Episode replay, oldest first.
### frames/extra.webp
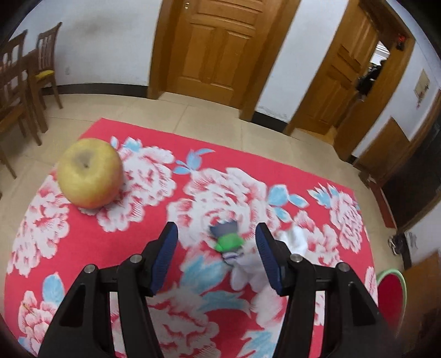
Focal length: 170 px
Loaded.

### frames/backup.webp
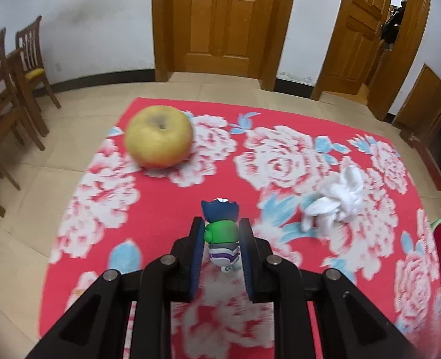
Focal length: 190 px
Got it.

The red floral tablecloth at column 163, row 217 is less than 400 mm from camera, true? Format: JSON {"estimate": true}
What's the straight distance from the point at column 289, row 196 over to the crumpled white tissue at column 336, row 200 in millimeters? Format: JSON {"estimate_mm": 61}
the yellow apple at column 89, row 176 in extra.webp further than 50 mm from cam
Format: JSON {"estimate": true}
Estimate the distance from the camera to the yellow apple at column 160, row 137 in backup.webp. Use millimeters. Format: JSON {"estimate_mm": 173}
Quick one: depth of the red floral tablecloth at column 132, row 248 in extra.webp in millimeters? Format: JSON {"estimate_mm": 136}
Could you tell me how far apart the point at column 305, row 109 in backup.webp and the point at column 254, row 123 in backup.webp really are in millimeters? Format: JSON {"estimate_mm": 1316}
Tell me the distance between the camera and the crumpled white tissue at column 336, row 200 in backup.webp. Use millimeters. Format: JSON {"estimate_mm": 152}
